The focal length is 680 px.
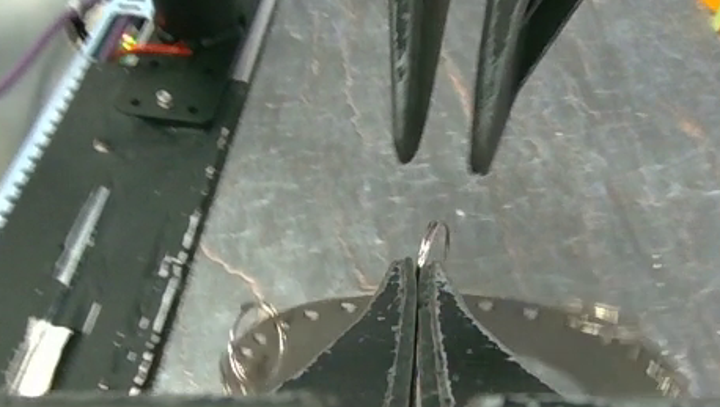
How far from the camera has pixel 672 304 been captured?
40.8 centimetres

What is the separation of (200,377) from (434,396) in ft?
1.070

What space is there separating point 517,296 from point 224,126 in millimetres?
234

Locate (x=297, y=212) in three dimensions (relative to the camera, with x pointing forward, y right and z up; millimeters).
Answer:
(447, -39, -6)

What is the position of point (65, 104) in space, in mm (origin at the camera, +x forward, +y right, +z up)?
(494, -204, 69)

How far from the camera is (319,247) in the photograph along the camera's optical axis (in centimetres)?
43.2

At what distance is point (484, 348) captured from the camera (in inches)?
3.71

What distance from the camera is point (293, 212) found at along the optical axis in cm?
44.7

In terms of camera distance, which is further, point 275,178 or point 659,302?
point 275,178

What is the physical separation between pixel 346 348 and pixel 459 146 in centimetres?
39.6

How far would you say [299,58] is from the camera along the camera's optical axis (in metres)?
0.531

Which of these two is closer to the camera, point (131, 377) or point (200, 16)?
point (131, 377)

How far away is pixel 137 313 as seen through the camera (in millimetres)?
404

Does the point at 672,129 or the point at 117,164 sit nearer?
the point at 117,164

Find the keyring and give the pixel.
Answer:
(429, 239)

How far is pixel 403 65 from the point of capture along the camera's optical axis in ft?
0.571

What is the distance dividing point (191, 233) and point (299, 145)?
0.097 metres

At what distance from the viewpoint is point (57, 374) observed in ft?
1.254
